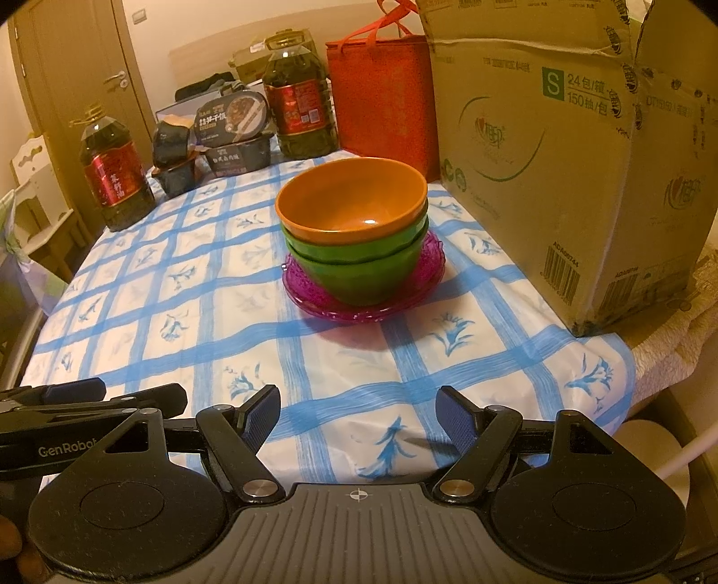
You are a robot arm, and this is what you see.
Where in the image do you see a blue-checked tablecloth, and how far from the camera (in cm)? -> (180, 306), 44.2 cm
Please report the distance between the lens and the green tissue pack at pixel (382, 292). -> green tissue pack not visible
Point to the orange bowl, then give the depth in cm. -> (352, 202), 38.5 cm
